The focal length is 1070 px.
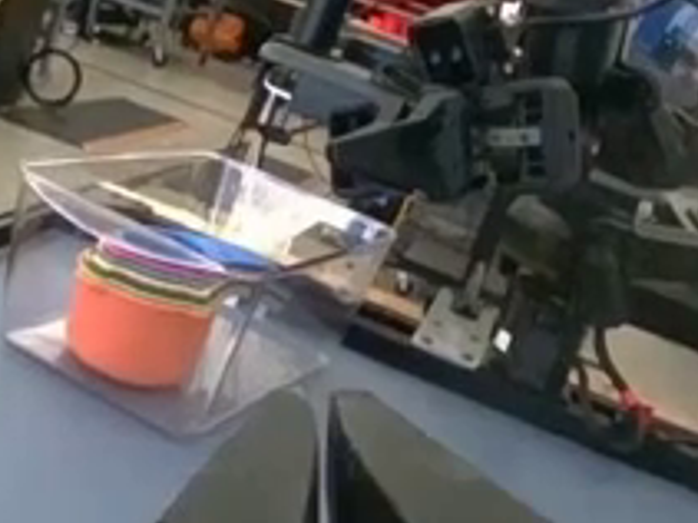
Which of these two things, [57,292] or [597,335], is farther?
[597,335]

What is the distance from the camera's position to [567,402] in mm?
753

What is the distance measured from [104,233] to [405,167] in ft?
0.689

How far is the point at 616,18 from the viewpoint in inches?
26.88

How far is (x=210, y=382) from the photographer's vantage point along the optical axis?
540 mm

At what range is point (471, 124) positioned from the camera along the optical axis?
0.646 metres

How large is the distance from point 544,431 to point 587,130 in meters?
0.203

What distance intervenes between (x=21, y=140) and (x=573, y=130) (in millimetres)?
3676

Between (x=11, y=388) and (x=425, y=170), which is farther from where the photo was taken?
(x=425, y=170)

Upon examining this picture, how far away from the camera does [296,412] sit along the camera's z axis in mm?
99

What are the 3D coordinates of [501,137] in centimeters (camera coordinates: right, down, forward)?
(8.6, -7.2, 63.8)

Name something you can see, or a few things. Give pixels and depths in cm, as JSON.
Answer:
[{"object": "basket", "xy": [190, 279], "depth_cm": 52.0}]

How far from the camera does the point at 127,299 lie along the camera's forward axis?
0.525 metres

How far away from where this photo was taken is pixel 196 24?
5.092m

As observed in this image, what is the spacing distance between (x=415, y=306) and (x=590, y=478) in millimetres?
217

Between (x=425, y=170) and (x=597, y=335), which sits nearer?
(x=425, y=170)

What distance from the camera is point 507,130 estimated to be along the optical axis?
2.086 ft

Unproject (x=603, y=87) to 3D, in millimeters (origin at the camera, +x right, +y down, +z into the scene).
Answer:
(161, -112, 710)
